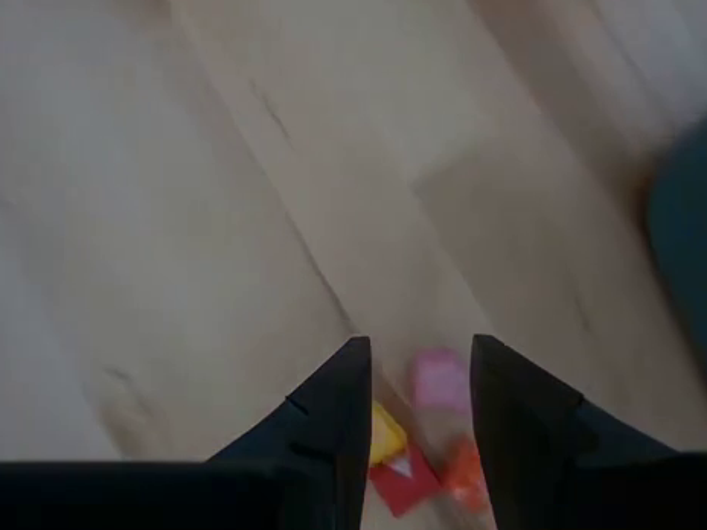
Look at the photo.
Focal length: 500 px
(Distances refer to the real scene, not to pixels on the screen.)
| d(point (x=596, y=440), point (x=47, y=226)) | 185 mm |
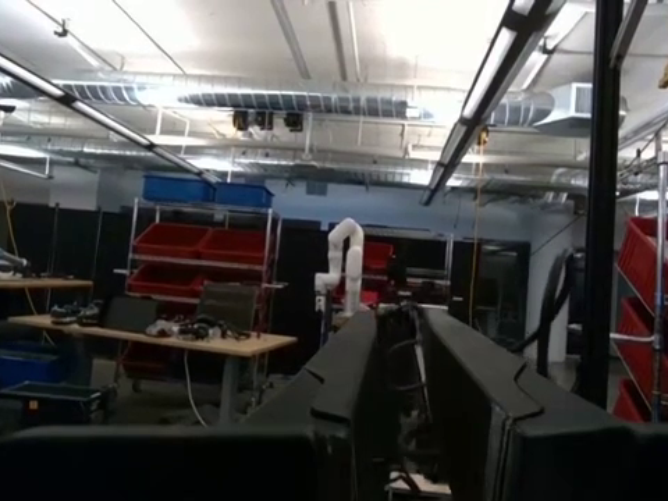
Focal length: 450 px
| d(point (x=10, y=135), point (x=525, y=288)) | 5767 mm |
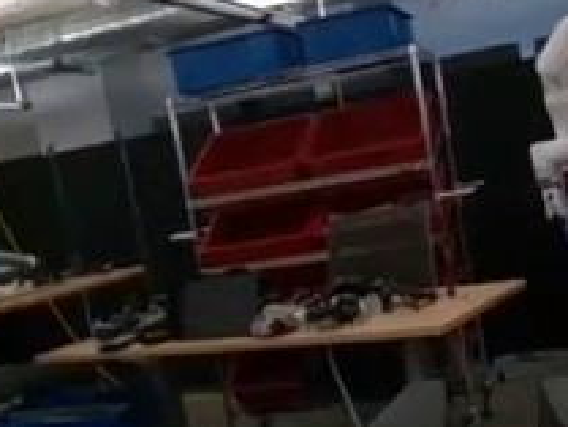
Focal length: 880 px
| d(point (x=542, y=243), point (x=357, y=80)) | 1008 mm |
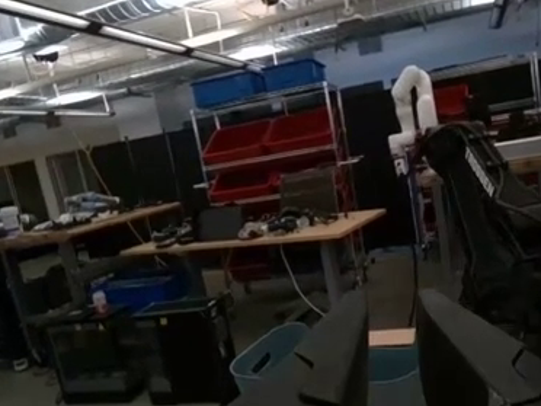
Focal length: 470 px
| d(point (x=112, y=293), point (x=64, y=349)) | 416 mm |
